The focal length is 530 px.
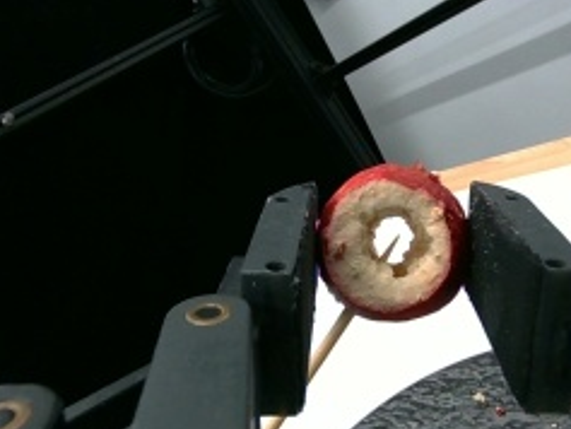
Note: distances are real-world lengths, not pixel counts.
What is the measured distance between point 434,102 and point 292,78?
464 mm

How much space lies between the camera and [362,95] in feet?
5.82

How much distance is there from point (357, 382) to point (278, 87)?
136.5 cm

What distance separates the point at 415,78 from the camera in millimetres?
1607

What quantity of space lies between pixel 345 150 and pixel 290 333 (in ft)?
4.91

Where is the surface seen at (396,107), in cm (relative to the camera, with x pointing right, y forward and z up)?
(37.3, 171.1, 35.9)

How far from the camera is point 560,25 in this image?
1.25 meters

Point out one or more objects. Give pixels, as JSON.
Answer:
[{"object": "red cored fruit", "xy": [391, 239]}]

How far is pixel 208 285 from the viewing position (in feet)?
4.76

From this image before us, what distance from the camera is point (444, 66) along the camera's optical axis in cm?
151.8

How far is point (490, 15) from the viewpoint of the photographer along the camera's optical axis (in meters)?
1.35

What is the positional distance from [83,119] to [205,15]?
0.45 meters

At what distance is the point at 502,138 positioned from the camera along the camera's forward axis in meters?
1.51

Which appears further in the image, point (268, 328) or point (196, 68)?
point (196, 68)

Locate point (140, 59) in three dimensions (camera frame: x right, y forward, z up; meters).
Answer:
(-0.366, 1.388, 0.401)

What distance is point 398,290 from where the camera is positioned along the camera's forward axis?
8.6 cm

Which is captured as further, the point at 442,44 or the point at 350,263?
the point at 442,44

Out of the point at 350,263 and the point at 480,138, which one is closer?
the point at 350,263
